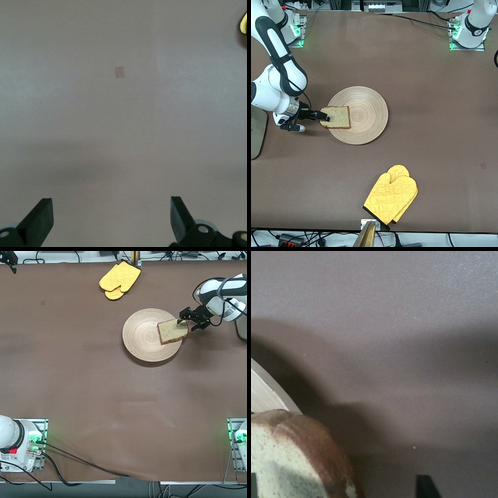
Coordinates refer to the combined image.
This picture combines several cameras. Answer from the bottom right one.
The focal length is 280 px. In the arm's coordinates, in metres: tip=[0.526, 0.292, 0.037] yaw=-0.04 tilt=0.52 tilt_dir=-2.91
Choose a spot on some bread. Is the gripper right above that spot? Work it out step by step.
Bread: pixel (296, 489)
Going straight down, the gripper lands at: (339, 483)
Error right in the picture ≈ -0.015 m
Error up in the picture ≈ 0.003 m
Picture right, in the arm's axes = (cos(yaw), sin(yaw)) = (cos(-0.04), sin(-0.04)) = (0.999, -0.040)
Picture up, in the arm's axes = (-sin(yaw), cos(yaw)) = (0.040, 0.999)
Move = error right * picture right + error up * picture up = -0.015 * (0.999, -0.040) + 0.003 * (0.040, 0.999) = (-0.015, 0.004) m
Goal = tip + move = (0.526, 0.292) + (-0.015, 0.004) = (0.511, 0.296) m
Length of the move = sqrt((-0.015)^2 + 0.004^2) = 0.016 m
Lined up (within 0.02 m)? 0.016 < 0.02, so yes
